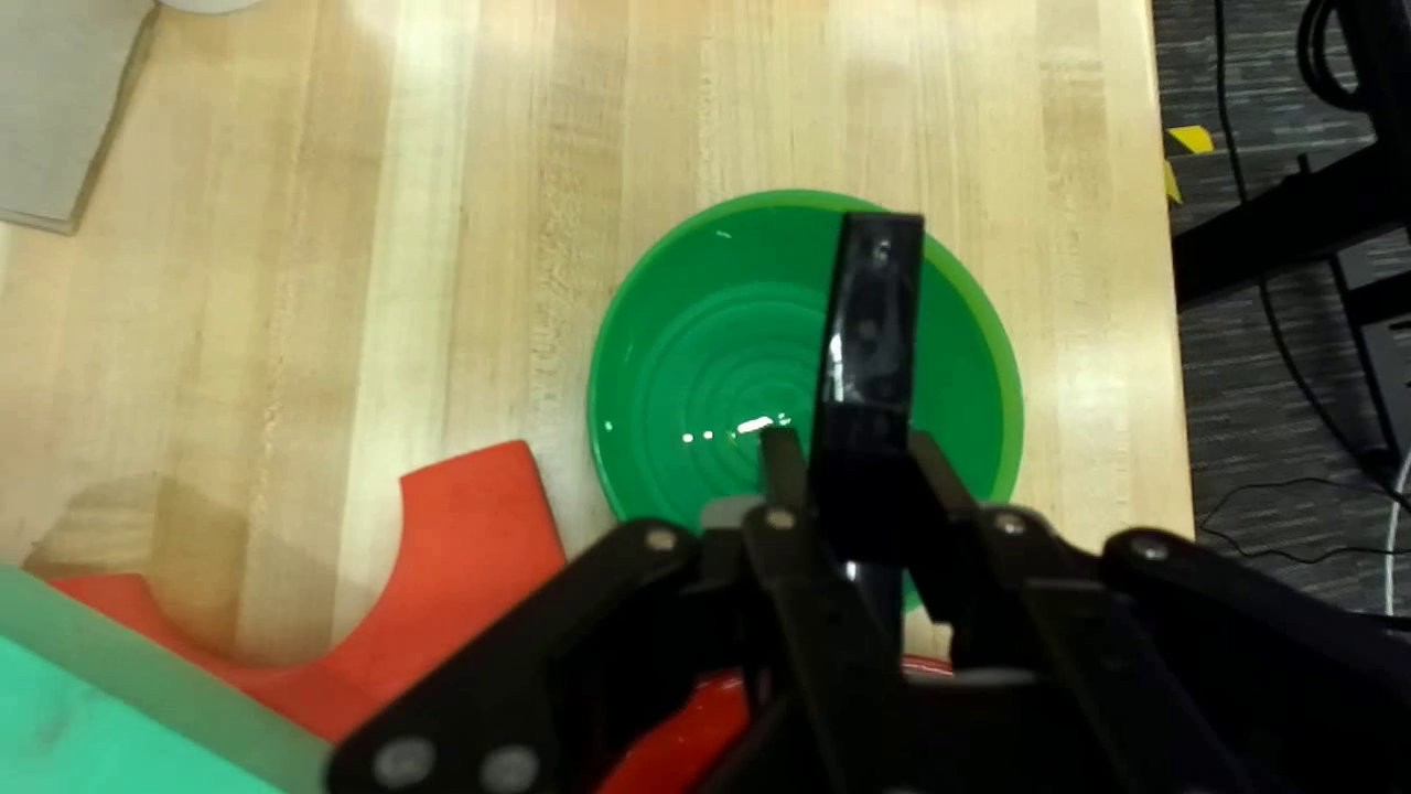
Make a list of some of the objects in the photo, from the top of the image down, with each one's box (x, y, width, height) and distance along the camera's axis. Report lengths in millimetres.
- green bowl: [588, 190, 435, 339]; 261 mm
- red foam piece: [51, 441, 513, 301]; 216 mm
- teal foam block: [0, 566, 330, 228]; 164 mm

